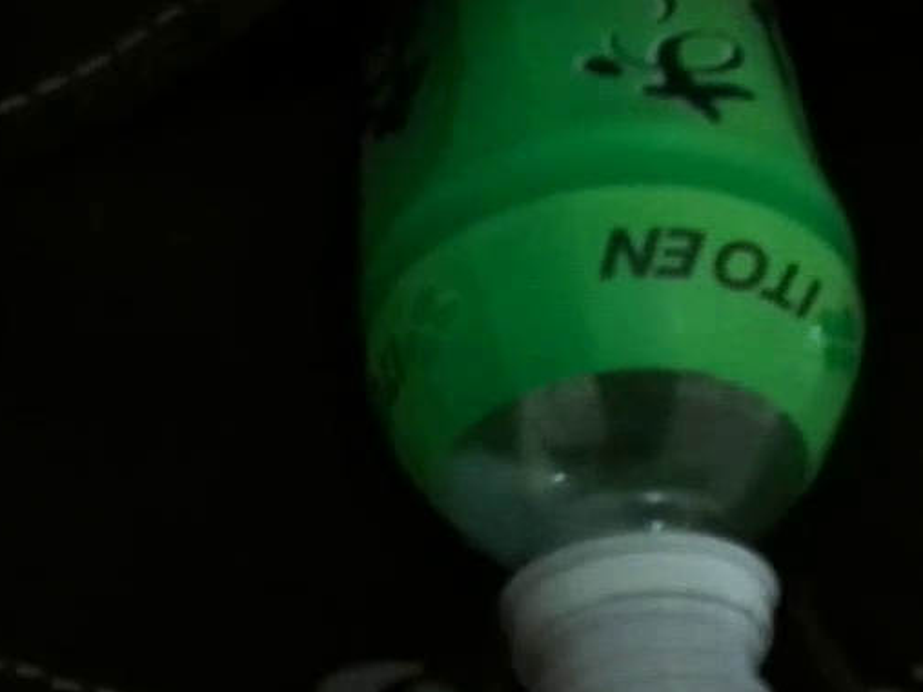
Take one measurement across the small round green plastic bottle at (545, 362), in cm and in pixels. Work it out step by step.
True size: about 6.3 cm
Edges: (373, 386), (862, 320)
Size in the image = sqrt((862 - 373)^2 + (386 - 320)^2) = 493 px
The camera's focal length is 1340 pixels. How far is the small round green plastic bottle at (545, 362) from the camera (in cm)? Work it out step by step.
Depth = focal length * true size / size in the image = 1340 * 6.3 / 493 = 17.1 cm
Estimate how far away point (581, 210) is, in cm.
16.3
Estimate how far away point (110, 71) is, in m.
0.183
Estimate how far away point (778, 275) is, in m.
0.163
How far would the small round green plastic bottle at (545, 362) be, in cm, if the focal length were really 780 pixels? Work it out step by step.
Depth = focal length * true size / size in the image = 780 * 6.3 / 493 = 10.0 cm
